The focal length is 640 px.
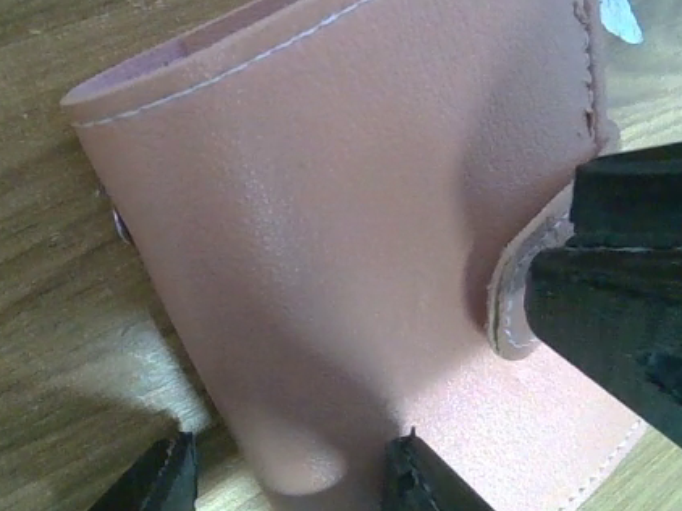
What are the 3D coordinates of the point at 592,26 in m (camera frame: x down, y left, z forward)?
(-0.034, -0.037, 0.097)

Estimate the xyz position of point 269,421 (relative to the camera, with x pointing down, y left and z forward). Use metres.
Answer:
(0.022, 0.010, 0.084)

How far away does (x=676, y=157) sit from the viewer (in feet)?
0.256

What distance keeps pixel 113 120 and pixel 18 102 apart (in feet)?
0.056

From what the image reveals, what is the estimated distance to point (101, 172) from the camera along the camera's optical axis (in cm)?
6.9

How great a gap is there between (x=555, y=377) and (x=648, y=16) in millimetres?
78

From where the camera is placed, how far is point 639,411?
8.0cm

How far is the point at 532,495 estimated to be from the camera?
0.397ft

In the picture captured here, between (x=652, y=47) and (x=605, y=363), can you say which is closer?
(x=605, y=363)

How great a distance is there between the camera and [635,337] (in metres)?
0.073

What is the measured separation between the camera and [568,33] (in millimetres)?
94

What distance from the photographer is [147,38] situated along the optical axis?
0.259ft

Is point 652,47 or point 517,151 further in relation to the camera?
point 652,47

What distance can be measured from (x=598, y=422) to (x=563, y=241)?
0.153 feet

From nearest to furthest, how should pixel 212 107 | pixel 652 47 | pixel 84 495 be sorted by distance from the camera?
pixel 212 107 < pixel 84 495 < pixel 652 47

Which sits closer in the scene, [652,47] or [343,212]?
[343,212]

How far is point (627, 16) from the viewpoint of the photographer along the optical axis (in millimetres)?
132

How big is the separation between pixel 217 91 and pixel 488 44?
4.0cm

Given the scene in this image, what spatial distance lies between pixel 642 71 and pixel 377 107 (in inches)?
3.38

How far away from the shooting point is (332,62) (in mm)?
74

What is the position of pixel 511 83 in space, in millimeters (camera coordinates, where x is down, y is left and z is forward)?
(-24, -24, 91)

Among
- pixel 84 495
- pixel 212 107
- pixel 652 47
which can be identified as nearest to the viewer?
pixel 212 107

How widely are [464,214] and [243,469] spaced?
5.4cm
